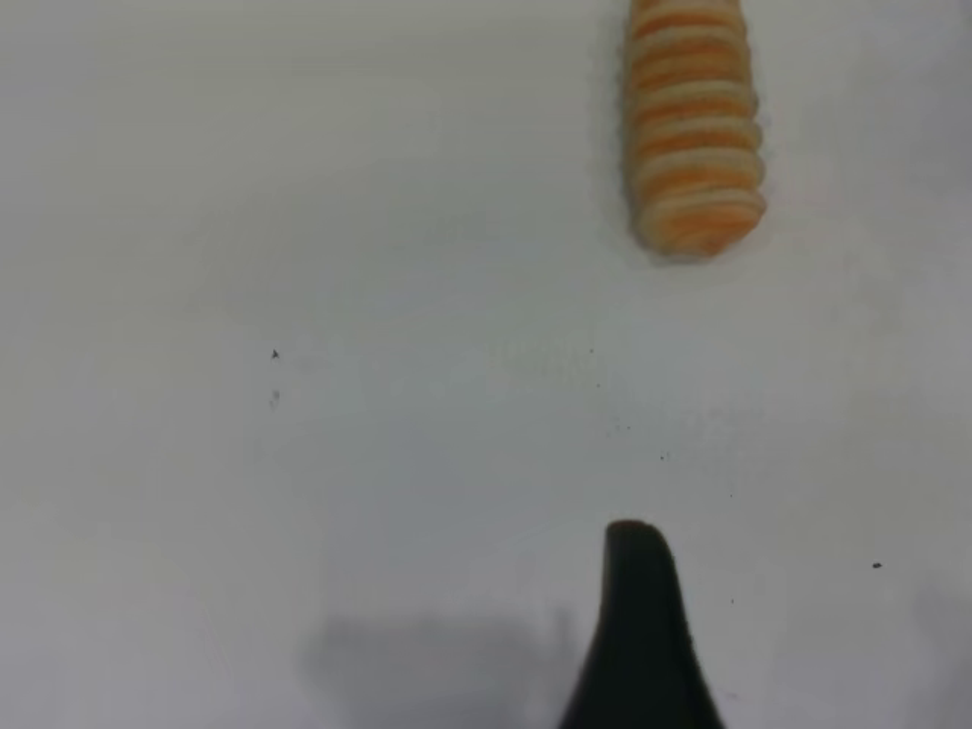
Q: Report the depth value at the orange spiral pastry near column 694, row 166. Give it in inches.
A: 17.2 in
